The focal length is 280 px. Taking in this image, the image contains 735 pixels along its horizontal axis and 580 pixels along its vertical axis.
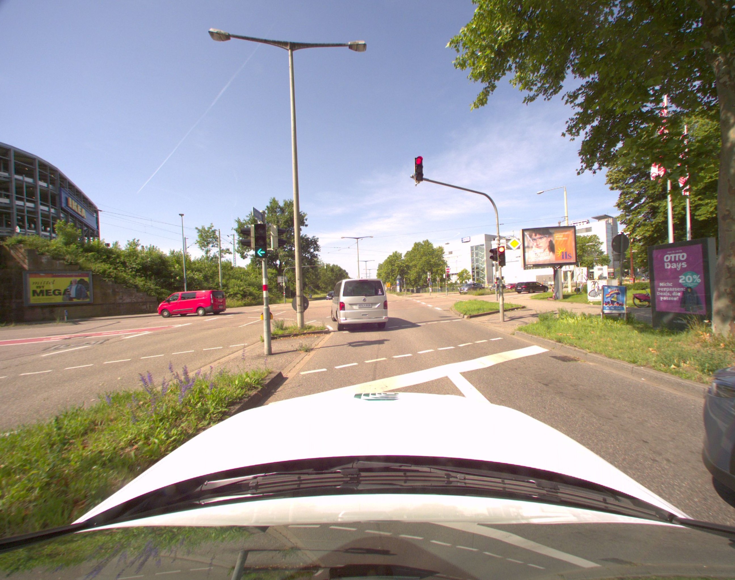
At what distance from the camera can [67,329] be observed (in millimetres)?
16068

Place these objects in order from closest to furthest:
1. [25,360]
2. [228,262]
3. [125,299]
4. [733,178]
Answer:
[733,178]
[25,360]
[125,299]
[228,262]

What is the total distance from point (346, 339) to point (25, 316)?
31078 millimetres

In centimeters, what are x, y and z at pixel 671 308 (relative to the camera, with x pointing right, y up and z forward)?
(806, -53, 741)

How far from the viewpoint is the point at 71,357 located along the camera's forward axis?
8.02m

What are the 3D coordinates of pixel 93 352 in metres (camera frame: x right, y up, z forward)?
(-8.76, -2.00, 8.63)

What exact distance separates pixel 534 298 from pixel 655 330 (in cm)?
1742

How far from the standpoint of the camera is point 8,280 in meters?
22.2

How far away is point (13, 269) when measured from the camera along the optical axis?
22.5 metres

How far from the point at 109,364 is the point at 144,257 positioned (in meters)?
29.3

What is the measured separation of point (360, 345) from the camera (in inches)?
292

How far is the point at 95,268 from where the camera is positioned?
25.4 m

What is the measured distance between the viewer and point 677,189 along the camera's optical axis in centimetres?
569

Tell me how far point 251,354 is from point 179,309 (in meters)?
18.4

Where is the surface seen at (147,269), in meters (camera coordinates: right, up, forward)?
(-23.92, 1.99, 29.24)

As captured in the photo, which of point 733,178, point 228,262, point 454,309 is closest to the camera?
point 733,178

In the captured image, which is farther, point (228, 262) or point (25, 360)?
point (228, 262)

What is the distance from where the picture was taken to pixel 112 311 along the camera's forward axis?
2556cm

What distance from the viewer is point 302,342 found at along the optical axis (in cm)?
740

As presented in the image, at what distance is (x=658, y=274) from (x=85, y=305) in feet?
124

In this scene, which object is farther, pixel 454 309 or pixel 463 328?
pixel 454 309

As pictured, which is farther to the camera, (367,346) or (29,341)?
(29,341)

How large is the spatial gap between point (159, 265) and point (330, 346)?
33.5 metres
